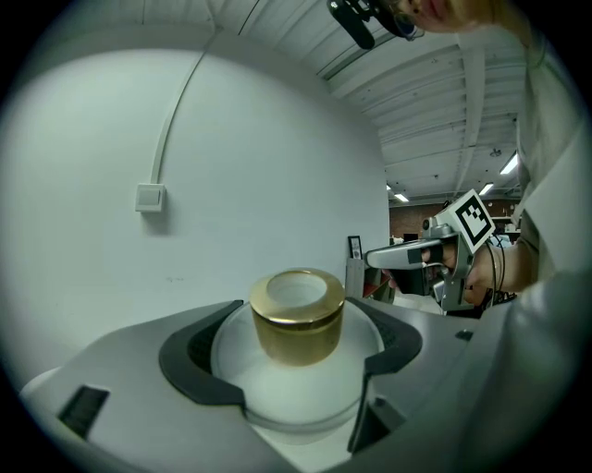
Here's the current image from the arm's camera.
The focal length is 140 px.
Q1. Quick one: depth of point x=185, y=171, in centimetres?
A1. 37.6 centimeters.

Q2. Estimate the camera's range to point x=380, y=296. I need it in centimetres.
A2. 123.5 centimeters.

Q3. Depth to point x=277, y=358, please. I need it in centimetres.
A3. 7.4 centimeters.

Q4. Give the depth of point x=232, y=345 relative to the camera. I need it in centimetres.
A4. 6.8 centimeters.

